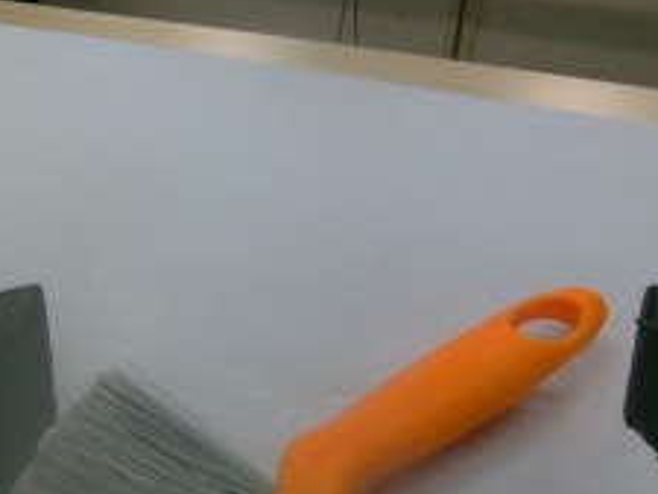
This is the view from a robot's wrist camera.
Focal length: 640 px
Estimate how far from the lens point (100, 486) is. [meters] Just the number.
0.14
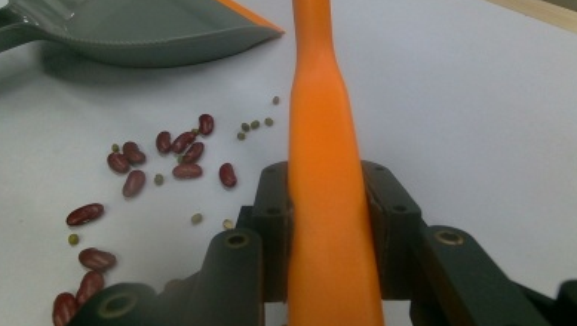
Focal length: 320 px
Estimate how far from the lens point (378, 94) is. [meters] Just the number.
0.22
